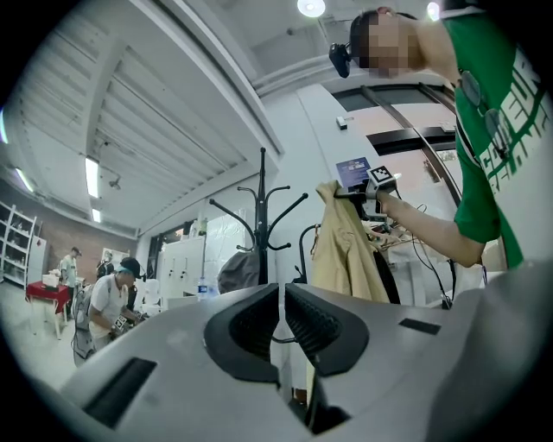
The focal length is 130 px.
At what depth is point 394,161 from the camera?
1222mm

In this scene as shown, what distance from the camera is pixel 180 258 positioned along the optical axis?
105.2 centimetres

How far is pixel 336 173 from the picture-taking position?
3.683 ft

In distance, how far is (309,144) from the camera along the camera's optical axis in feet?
4.54

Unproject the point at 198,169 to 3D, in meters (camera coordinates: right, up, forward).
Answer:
(-1.139, 0.729, 1.624)

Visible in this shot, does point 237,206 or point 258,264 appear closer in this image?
point 258,264

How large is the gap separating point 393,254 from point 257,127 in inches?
61.79

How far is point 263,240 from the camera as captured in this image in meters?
0.48

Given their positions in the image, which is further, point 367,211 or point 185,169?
point 185,169

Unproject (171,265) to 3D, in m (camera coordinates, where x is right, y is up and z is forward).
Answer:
(-1.109, -0.468, 1.097)

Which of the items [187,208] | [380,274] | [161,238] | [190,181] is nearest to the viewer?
[380,274]

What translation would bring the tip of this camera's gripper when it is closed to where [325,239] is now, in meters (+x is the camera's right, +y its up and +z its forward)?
(0.114, 0.004, 0.217)

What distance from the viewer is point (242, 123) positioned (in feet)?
2.94

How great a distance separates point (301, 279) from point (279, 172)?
1161 millimetres

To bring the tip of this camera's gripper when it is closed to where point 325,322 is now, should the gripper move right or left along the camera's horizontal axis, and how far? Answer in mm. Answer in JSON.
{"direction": "right", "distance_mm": 19}

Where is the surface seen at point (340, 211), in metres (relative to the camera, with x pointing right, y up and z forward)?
(0.184, 0.029, 0.367)

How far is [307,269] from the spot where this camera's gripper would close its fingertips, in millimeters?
952

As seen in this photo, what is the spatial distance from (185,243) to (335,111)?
2.40m

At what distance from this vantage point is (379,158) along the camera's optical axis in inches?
38.44

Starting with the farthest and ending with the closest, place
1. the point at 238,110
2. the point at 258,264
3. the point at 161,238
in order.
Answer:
the point at 161,238 → the point at 238,110 → the point at 258,264

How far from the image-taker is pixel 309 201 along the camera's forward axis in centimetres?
116.3

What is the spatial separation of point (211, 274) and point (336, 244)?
858 mm

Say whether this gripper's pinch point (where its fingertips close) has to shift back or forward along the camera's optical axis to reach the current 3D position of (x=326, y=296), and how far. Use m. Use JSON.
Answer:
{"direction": "back", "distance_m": 0.028}

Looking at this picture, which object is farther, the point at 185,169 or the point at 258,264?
the point at 185,169

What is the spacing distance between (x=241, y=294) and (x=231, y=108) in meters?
1.17

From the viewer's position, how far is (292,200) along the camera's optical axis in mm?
1249

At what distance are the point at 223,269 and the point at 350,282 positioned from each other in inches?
14.67
